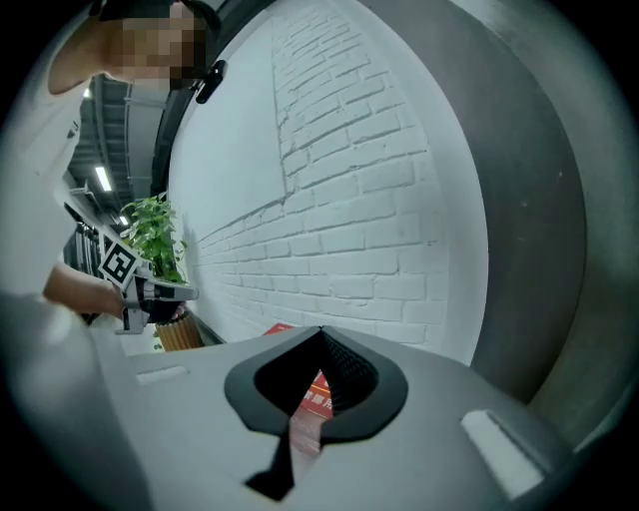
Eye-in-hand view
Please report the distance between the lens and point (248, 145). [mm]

The camera is 499 mm from point (248, 145).

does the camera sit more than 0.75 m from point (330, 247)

No.

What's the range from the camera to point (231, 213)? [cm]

About 63 cm from the camera.

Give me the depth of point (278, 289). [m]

Close to 0.53 m.

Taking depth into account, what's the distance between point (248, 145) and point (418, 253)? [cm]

I get 70 cm.

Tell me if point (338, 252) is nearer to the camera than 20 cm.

No.

